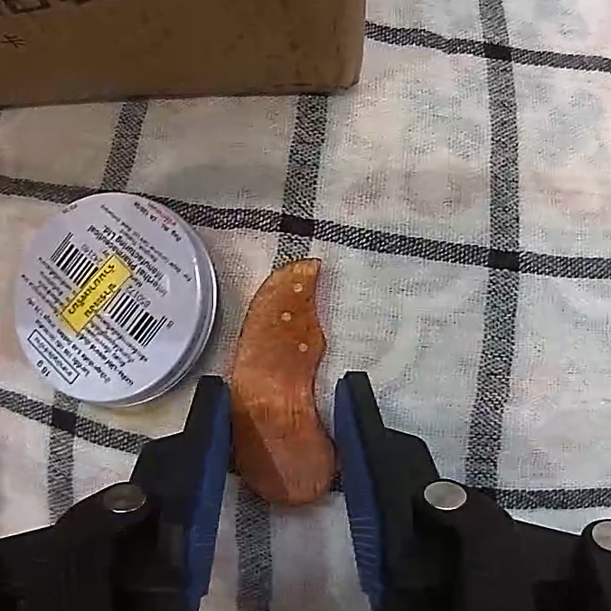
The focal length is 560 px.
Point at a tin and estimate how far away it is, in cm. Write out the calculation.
Pixel: (113, 300)
Endpoints: (87, 401), (145, 198)
Size in pixels = sqrt((145 - 87)^2 + (401 - 198)^2) = 211 px
Actual size ≈ 4.8 cm
Distance from the camera = focal length * actual size / size in pixels = 560 * 4.8 / 211 = 12.7 cm
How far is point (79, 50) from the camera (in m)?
0.12
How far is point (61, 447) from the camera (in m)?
0.13
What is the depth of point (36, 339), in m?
0.12
